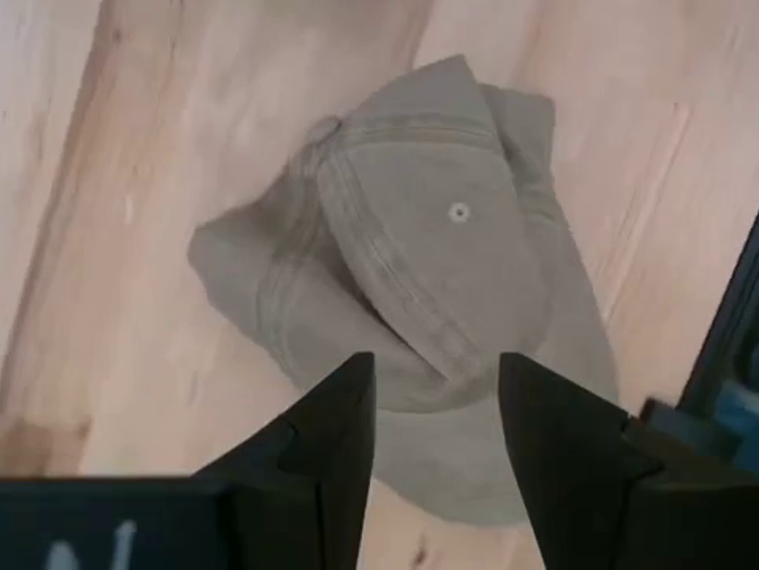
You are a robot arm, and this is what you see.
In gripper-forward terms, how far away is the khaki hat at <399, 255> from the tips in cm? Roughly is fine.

I'd say 10cm.

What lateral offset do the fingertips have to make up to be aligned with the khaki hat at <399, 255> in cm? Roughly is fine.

1cm left or so.

